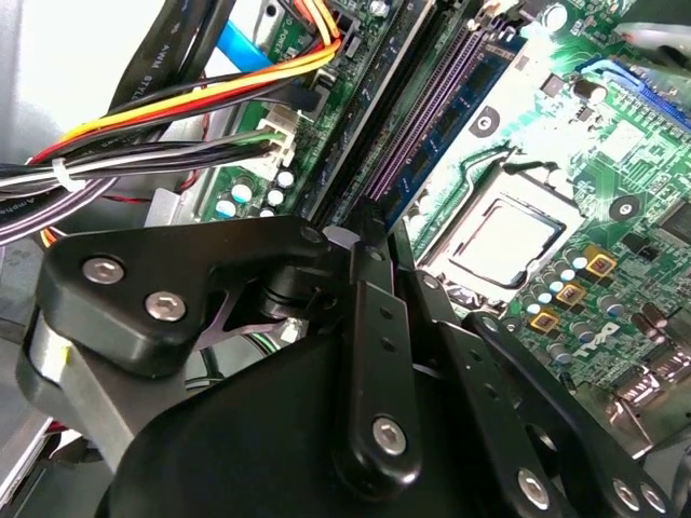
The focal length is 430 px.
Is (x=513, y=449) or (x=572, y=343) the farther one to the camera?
(x=572, y=343)

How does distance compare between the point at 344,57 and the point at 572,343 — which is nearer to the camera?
the point at 344,57

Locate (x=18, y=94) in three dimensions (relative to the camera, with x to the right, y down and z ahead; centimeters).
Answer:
(-13.0, -6.5, 17.0)

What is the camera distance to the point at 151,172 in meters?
0.12

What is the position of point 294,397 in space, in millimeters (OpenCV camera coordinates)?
(-9, 24, 74)

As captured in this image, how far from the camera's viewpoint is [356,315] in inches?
3.62

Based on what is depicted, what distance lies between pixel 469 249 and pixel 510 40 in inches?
3.27

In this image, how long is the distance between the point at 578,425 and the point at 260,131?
0.12m

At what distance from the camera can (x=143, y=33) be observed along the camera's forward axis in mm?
156

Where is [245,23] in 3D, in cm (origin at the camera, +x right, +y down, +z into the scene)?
(-3.3, -7.9, 14.4)

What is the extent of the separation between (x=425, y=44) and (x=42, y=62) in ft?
0.48

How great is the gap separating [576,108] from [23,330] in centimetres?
20.1

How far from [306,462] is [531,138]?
0.14 metres

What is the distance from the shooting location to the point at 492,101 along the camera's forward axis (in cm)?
15.4

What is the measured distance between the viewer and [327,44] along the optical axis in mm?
116

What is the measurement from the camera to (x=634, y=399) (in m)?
0.23

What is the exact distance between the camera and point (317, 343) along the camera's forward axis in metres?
0.09

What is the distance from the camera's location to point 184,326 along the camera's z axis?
0.07 meters

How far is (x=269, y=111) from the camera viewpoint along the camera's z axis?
14.0 centimetres

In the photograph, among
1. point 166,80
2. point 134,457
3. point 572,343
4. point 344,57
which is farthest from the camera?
point 572,343

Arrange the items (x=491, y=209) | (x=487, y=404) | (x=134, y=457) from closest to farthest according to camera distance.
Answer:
(x=134, y=457)
(x=487, y=404)
(x=491, y=209)

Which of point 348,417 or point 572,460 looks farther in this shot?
point 572,460

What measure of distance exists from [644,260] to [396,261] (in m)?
0.13
